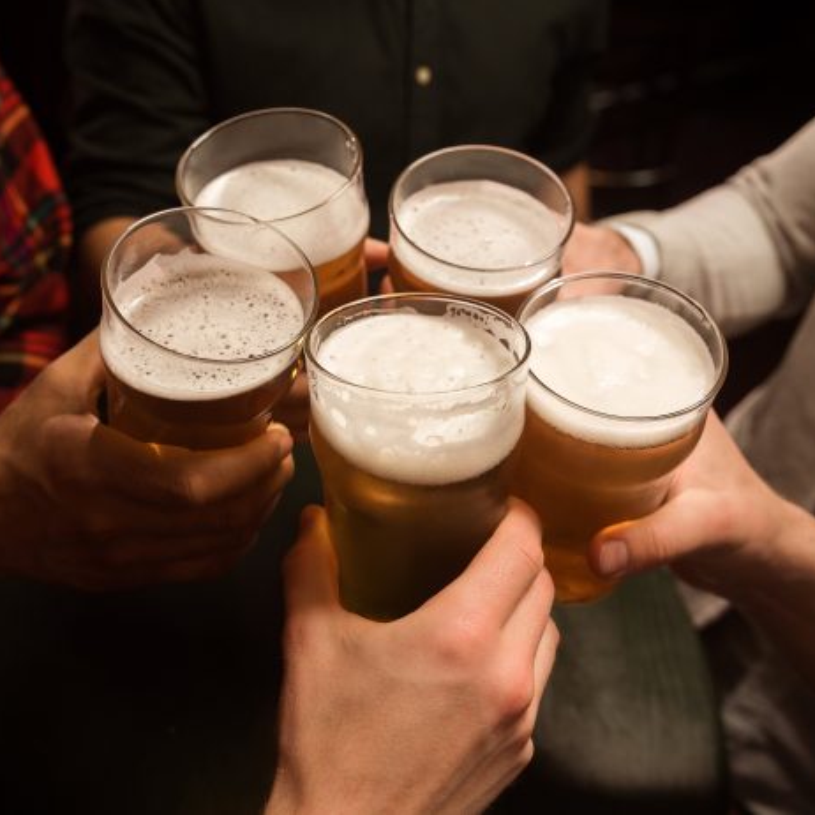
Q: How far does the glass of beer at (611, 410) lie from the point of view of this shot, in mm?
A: 544 millimetres
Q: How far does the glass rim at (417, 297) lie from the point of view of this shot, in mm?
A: 558 millimetres
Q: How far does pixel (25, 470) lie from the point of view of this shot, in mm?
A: 597 millimetres
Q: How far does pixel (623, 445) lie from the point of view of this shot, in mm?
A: 526 millimetres
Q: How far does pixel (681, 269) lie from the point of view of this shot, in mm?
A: 839 millimetres
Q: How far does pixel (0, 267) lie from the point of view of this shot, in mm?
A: 827 millimetres
